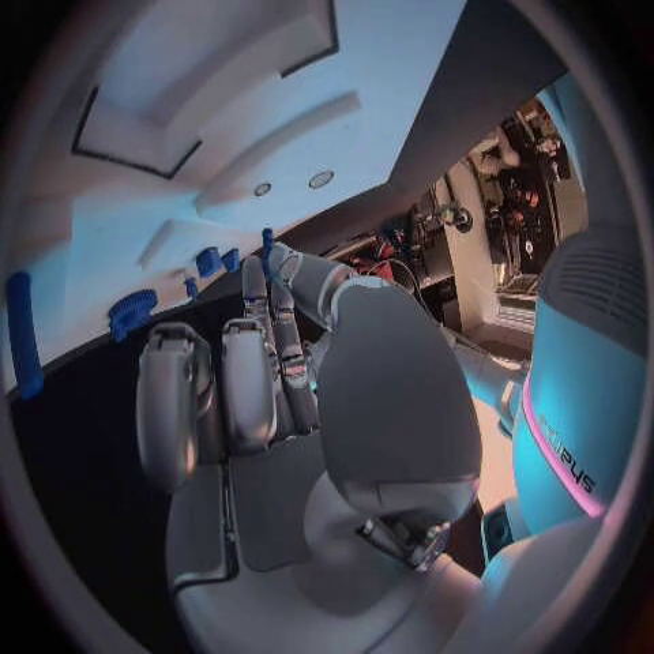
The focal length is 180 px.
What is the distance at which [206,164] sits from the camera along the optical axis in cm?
6.9

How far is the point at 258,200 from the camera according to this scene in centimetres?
12.5

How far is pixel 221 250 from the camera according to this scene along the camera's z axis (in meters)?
0.171

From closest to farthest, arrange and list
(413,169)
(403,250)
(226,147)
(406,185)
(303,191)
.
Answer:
(226,147) < (303,191) < (413,169) < (406,185) < (403,250)

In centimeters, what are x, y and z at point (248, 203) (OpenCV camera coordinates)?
(-5.6, -7.4, 12.1)

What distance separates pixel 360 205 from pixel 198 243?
0.249 metres

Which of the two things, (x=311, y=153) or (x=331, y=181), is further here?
(x=331, y=181)

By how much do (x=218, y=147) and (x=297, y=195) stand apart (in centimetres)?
9.2

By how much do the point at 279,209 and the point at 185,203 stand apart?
0.091m

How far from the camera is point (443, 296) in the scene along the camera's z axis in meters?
2.586

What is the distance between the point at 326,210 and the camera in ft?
0.796

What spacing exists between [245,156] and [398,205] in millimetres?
400

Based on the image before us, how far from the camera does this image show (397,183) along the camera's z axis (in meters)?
0.232

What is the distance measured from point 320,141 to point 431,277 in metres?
1.471

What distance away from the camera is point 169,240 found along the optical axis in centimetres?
10.2

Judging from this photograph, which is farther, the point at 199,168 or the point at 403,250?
the point at 403,250

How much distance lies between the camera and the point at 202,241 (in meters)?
0.134

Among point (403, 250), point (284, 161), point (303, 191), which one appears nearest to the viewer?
point (284, 161)

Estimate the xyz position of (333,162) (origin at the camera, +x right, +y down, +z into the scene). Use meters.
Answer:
(0.008, -0.100, 0.120)

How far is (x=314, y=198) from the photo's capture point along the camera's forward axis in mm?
172

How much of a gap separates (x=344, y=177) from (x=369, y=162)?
0.091 feet

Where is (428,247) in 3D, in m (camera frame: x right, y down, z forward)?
(0.835, -0.495, 1.267)
